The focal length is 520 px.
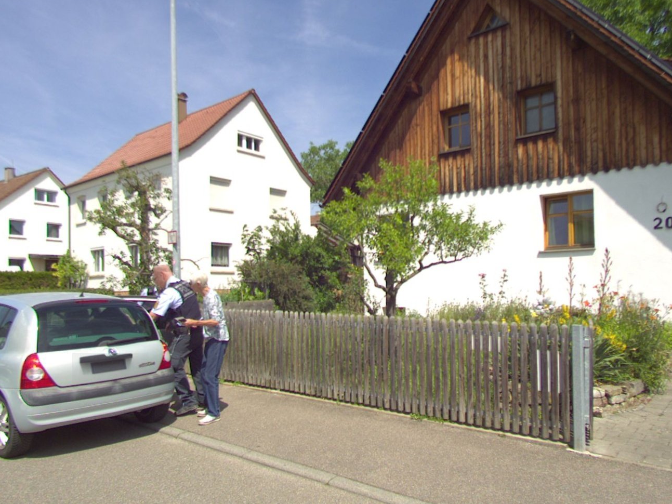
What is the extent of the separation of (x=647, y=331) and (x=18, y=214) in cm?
4203

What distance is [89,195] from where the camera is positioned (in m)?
27.5

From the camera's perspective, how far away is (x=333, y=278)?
1573 centimetres

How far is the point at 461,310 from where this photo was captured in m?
11.9

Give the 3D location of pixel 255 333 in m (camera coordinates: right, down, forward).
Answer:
(-1.07, 1.07, 6.91)

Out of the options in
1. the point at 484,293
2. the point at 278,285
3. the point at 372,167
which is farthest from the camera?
the point at 372,167

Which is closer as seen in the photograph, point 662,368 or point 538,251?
point 662,368

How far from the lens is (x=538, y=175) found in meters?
12.4

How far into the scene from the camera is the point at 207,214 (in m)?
23.7

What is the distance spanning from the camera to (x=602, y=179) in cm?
1150

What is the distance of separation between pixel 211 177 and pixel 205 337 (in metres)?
19.7

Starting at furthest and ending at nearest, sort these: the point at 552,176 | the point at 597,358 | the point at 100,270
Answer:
the point at 100,270 → the point at 552,176 → the point at 597,358

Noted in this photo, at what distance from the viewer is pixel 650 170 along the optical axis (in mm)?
10921

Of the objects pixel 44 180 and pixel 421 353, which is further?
pixel 44 180

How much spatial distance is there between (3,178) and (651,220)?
153ft

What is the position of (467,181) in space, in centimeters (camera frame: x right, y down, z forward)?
(342, -178, 1354)

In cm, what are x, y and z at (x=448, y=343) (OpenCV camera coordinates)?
(113, 89, 515)

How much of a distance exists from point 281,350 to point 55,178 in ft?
129

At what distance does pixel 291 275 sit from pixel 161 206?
13.5ft

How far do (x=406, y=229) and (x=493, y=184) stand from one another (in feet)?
22.0

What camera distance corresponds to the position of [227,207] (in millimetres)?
24811

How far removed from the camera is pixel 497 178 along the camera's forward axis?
13.1 meters

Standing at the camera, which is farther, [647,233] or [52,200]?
[52,200]
